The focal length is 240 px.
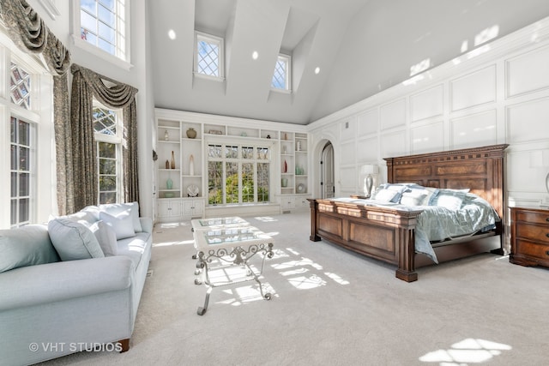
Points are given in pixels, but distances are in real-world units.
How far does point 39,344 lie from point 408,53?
6559 mm

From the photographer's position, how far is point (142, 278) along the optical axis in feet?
7.34

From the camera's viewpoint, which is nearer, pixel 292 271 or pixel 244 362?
pixel 244 362

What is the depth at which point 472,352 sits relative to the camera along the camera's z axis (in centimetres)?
151

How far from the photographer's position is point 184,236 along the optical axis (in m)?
4.78

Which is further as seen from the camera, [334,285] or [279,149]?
[279,149]

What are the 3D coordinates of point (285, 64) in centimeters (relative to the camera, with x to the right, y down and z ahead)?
(34, -378, 769)

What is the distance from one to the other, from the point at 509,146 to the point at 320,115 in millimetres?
5101

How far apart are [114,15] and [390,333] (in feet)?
18.9

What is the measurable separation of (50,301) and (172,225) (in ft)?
15.5

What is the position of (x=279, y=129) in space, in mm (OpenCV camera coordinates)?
(159, -1823, 8125)

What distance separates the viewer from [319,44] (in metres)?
6.56

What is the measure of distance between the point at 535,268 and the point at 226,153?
696cm

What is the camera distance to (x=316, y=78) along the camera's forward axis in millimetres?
7359

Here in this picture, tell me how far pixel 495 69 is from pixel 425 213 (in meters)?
2.77

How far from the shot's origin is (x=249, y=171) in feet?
26.3

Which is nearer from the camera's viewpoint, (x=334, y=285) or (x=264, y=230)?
(x=334, y=285)

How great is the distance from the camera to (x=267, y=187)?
8289 mm

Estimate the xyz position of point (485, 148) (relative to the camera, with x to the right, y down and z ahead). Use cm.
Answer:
(321, -52, 367)

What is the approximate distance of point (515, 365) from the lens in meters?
1.39

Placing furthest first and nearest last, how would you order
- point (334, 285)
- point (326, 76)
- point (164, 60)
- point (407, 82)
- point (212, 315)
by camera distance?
point (326, 76) > point (164, 60) > point (407, 82) > point (334, 285) > point (212, 315)

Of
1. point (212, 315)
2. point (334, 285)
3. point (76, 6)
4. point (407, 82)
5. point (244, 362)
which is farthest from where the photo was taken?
point (407, 82)

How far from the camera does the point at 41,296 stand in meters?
1.31
